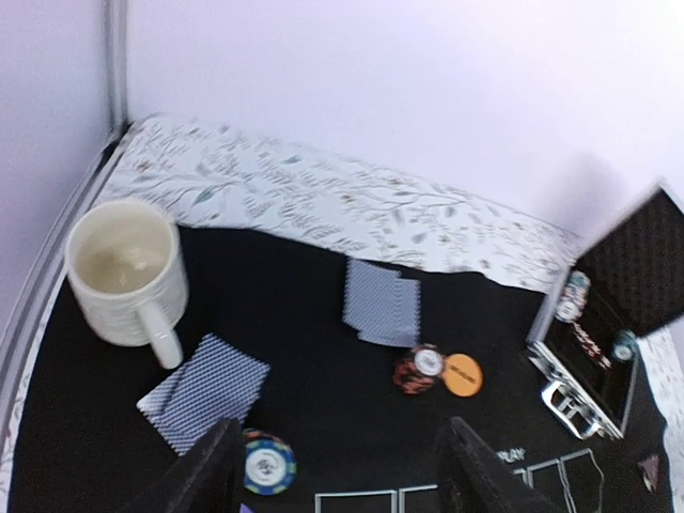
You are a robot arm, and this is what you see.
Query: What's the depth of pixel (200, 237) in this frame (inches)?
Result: 14.2 in
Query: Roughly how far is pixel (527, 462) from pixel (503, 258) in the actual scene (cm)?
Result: 29.1 cm
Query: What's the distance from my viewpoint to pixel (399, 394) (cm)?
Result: 33.2 cm
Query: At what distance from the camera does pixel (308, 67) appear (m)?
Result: 0.406 m
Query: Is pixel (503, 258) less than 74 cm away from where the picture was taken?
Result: Yes
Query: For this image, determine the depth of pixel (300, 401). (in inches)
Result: 11.8 in
